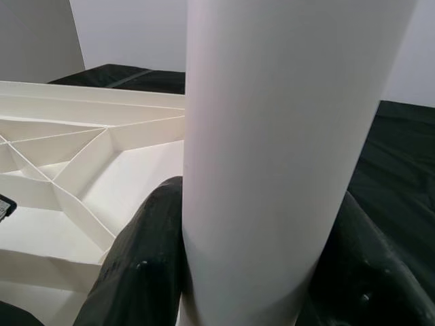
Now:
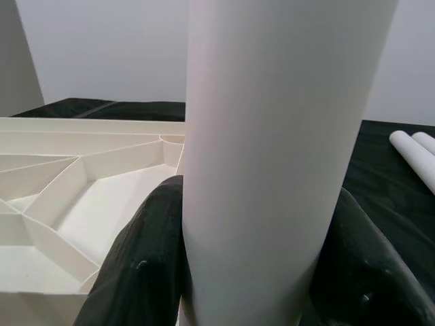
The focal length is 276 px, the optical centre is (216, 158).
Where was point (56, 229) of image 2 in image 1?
[81, 198]
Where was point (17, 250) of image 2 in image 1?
[47, 214]
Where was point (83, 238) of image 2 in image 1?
[105, 209]
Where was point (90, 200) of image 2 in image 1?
[114, 171]
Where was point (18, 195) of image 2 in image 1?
[51, 161]
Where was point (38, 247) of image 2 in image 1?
[65, 213]
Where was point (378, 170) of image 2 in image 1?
[420, 163]
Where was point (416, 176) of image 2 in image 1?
out of view
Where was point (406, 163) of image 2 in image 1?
out of view
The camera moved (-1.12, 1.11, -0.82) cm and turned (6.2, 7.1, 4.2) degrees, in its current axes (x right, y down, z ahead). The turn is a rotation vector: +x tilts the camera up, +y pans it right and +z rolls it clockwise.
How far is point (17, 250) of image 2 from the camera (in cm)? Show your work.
In image 1: (47, 214)
Lens distortion: small
Corrected for the turn = (47, 214) rotated by (-6.2, -7.1, -4.2) degrees = (-4, 268)
Parallax in x = -4 − 17 = -21 px
Pixels from centre = -4 − 216 = -220 px
Depth = (focal length × move right − pixels from centre × move ahead) / parallax = (276 × (-1.12) − (-220) × (-0.82)) / (-21) = (-309.12 − 180.4) / (-21) = -489.52 / (-21) = 23.3 cm
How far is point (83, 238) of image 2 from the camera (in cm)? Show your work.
In image 1: (105, 209)
Lens distortion: small
Corrected for the turn = (105, 209) rotated by (-6.2, -7.1, -4.2) degrees = (65, 255)
Parallax in x = 65 − 83 = -18 px
Pixels from centre = 65 − 216 = -151 px
Depth = (focal length × move right − pixels from centre × move ahead) / parallax = (276 × (-1.12) − (-151) × (-0.82)) / (-18) = (-309.12 − 123.82) / (-18) = -432.94 / (-18) = 24.1 cm
